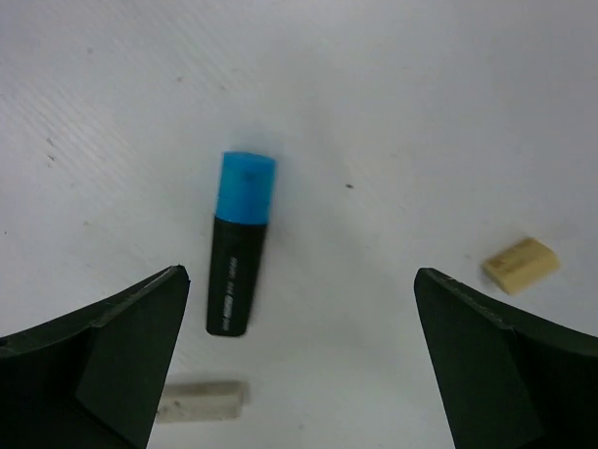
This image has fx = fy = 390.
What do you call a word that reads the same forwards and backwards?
A palindrome
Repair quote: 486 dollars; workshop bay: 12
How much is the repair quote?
486 dollars
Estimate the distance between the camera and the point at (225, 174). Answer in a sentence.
The point at (225, 174) sits about 18.5cm away.
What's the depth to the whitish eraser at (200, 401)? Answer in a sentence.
The camera is 23.6cm from the whitish eraser at (200, 401).
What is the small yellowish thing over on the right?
It is a small tan block that looks like an eraser or a piece of wood.
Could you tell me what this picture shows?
A few small objects lie on a pale surface, seen between the two dark fingers of a gripper.
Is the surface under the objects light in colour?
Yes, the surface is a pale greyish white.
